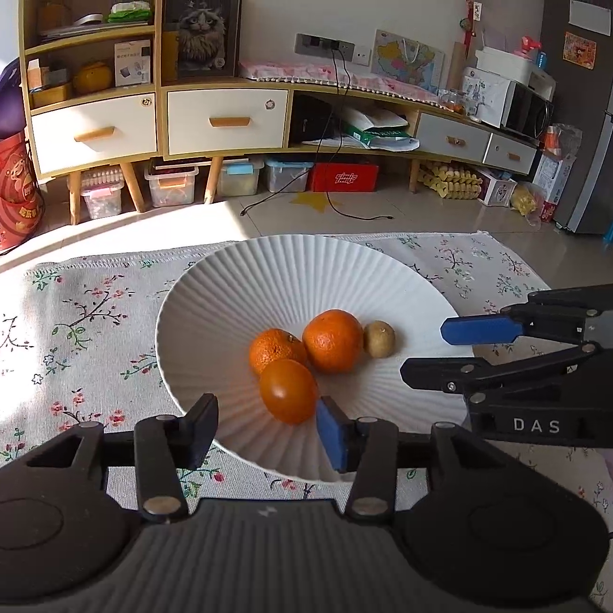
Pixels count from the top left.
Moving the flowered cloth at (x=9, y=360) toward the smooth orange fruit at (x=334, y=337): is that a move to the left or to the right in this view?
right
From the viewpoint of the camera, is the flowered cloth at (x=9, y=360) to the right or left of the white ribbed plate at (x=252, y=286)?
left
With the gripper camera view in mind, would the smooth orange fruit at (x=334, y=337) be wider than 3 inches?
no
